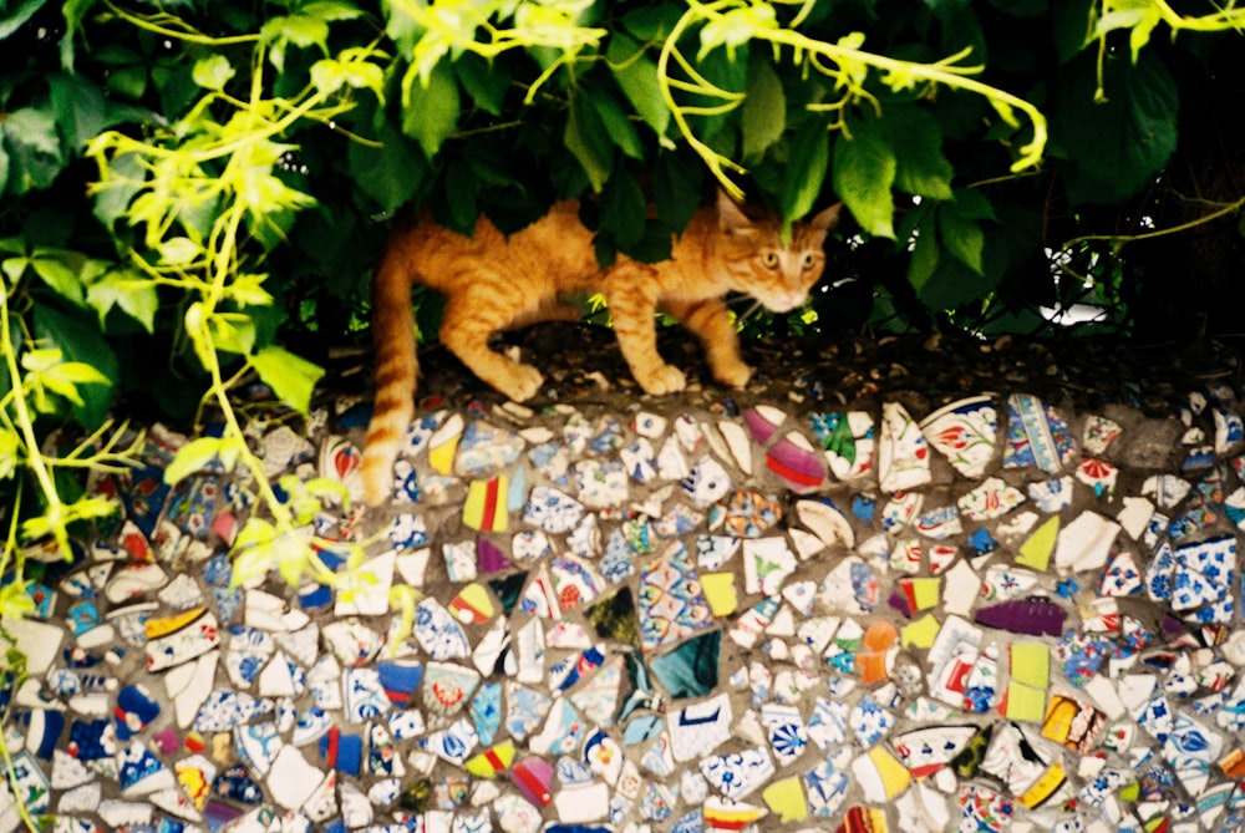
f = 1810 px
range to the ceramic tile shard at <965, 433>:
1.44 metres
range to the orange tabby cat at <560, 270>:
1.46 metres
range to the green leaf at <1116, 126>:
1.26 metres
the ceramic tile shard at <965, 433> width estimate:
0.06 metres
